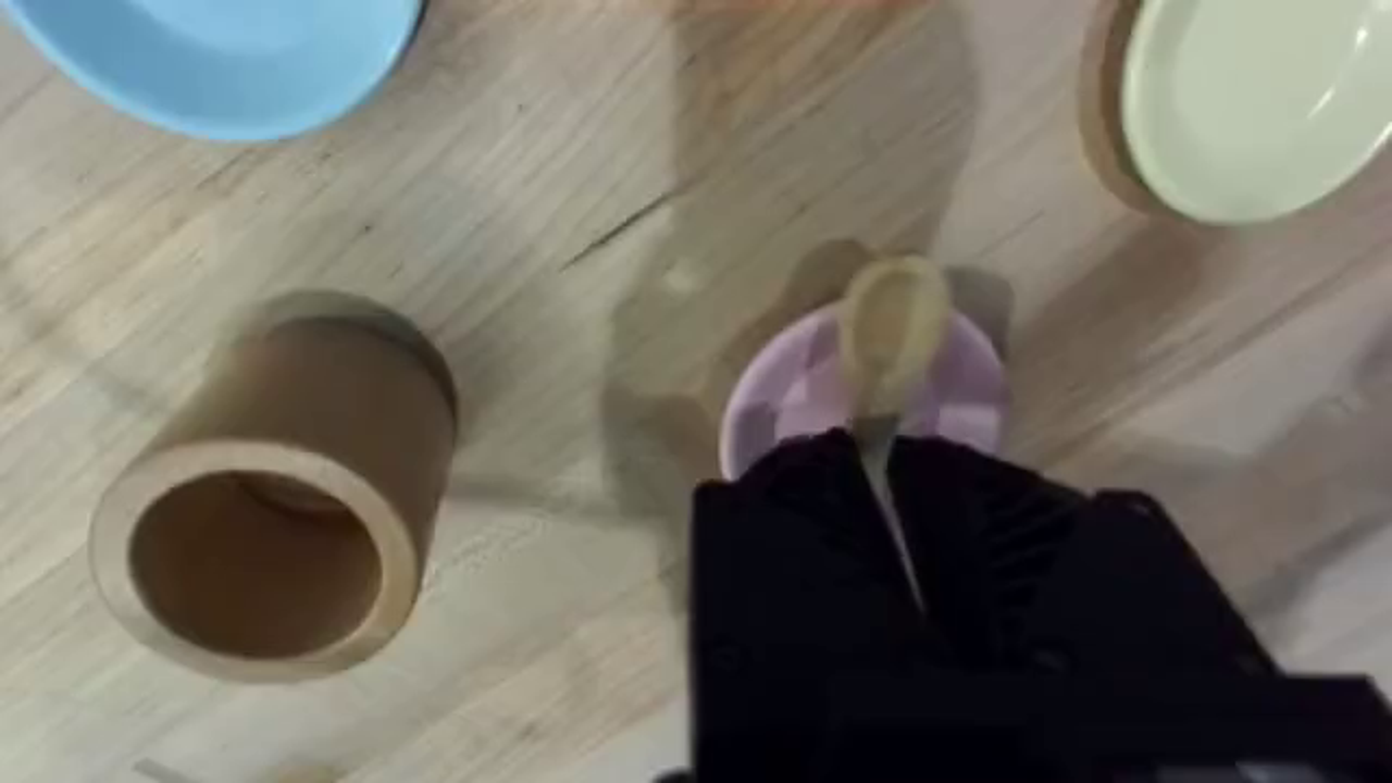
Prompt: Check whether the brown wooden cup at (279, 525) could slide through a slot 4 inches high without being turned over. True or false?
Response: true

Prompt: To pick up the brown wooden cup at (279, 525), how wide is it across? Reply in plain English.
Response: Edge to edge, the brown wooden cup at (279, 525) spans 2.2 inches.

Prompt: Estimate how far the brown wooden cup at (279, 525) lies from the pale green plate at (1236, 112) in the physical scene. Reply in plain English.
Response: The vector from the pale green plate at (1236, 112) to the brown wooden cup at (279, 525) has a length of 10.0 inches.

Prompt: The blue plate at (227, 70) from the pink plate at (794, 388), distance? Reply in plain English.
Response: From the blue plate at (227, 70) to the pink plate at (794, 388) it is 5.7 inches.

